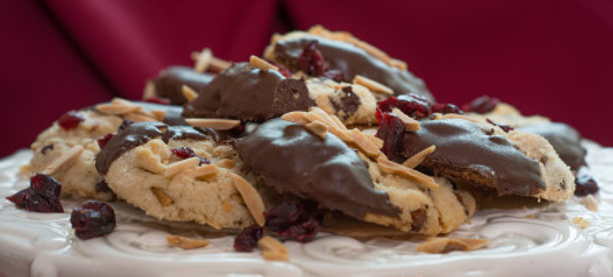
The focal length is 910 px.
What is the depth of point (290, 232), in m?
0.235
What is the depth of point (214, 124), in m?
0.282
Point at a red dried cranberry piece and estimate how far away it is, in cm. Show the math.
Pixel: (40, 195)
Opposite edges: (7, 198), (60, 193)
Size in pixels = √((60 - 7)² + (198 - 193)²) = 53 px
Physical size ≈ 1.5 cm
Depth = focal length × physical size / size in pixels = 910 × 1.5 / 53 = 25.8 cm
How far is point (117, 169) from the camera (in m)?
0.252
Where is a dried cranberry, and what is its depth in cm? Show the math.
Pixel: (292, 221)
Opposite edges: (264, 213), (318, 229)
Size in pixels = √((318 - 264)² + (229 - 213)²) = 56 px
Physical size ≈ 1.4 cm
Depth = focal length × physical size / size in pixels = 910 × 1.4 / 56 = 22.8 cm
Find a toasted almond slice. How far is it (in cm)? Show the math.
Pixel: (450, 244)
Opposite edges: (417, 247), (488, 242)
Size in pixels = √((488 - 417)² + (247 - 242)²) = 71 px
Physical size ≈ 1.8 cm
Depth = focal length × physical size / size in pixels = 910 × 1.8 / 71 = 23.1 cm
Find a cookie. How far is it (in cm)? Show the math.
Pixel: (346, 176)
Opposite edges: (243, 138), (463, 220)
Size in pixels = √((463 - 243)² + (220 - 138)²) = 235 px
Physical size ≈ 6.1 cm
Depth = focal length × physical size / size in pixels = 910 × 6.1 / 235 = 23.6 cm
